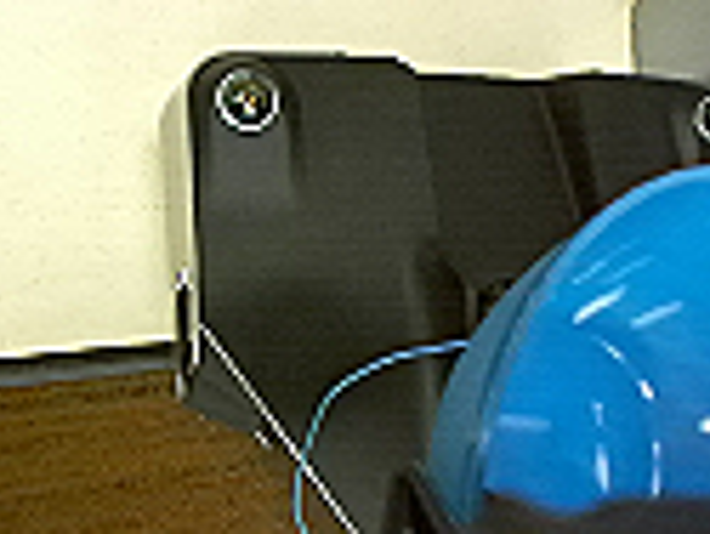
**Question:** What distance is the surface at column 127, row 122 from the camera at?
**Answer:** 70.5 cm

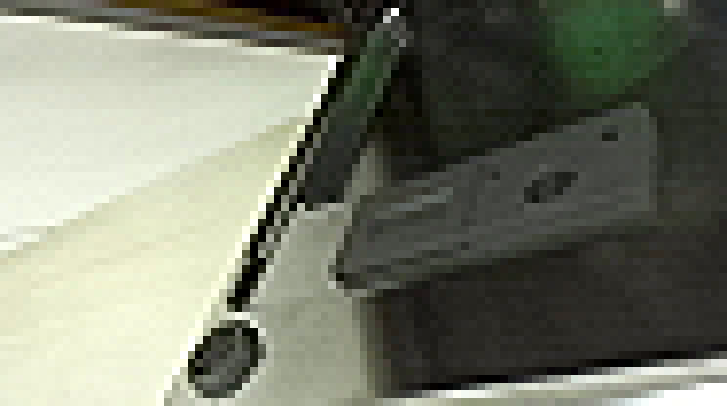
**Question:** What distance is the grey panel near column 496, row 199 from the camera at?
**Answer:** 40.2 cm

